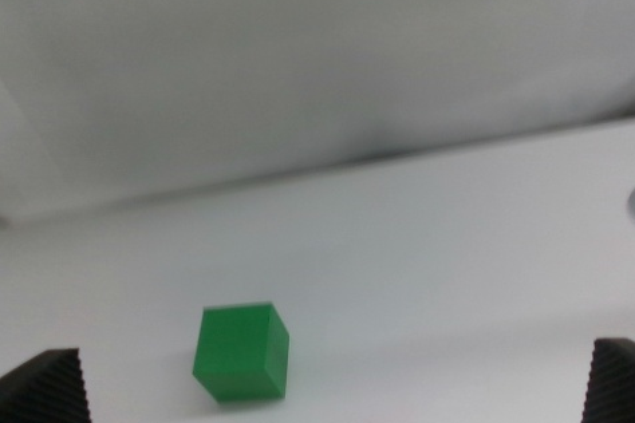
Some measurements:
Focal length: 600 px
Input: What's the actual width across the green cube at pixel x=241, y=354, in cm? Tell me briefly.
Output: The real width of the green cube at pixel x=241, y=354 is roughly 6.8 centimeters.
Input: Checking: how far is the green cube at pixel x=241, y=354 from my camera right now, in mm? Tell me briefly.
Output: Looking through the camera, the green cube at pixel x=241, y=354 is about 397 millimeters away.
